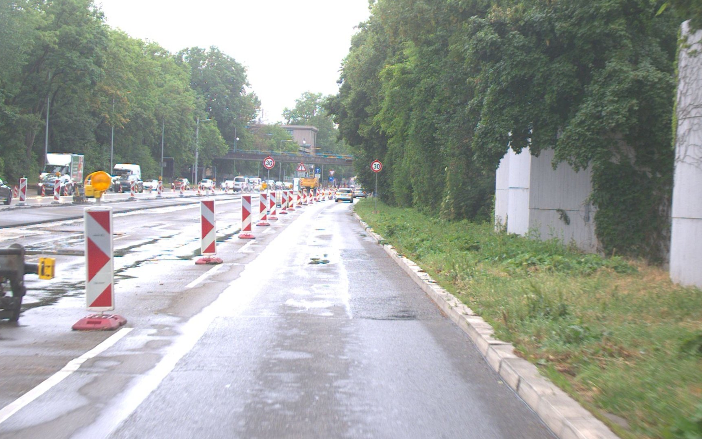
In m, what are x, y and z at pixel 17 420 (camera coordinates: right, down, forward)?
(-2.15, 1.29, 8.99)

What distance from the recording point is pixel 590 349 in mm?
11546

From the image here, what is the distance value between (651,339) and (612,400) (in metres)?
3.23

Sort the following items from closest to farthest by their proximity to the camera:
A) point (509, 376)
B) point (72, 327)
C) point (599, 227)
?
point (509, 376)
point (72, 327)
point (599, 227)

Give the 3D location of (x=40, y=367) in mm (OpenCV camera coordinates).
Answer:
(-2537, 1200, 11366)

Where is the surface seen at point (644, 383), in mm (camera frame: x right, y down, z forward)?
(2105, 1166, 9976)

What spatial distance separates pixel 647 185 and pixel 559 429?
19.7 m

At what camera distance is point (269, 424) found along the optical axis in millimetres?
9022

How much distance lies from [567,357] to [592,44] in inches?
676

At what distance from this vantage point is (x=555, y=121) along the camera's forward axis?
2834 cm

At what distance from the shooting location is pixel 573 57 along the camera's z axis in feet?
93.0

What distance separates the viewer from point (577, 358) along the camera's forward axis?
11117mm

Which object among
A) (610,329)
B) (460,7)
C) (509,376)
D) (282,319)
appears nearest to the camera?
(509,376)

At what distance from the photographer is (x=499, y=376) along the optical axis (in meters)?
11.4

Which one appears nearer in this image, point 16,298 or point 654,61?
point 16,298

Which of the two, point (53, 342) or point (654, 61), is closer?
point (53, 342)

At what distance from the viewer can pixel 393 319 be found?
647 inches

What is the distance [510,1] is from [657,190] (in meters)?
6.16

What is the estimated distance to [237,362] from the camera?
1199 cm

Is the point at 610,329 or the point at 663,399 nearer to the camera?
the point at 663,399

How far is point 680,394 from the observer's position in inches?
368

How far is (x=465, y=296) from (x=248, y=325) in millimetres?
3900

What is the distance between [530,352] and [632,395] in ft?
8.40
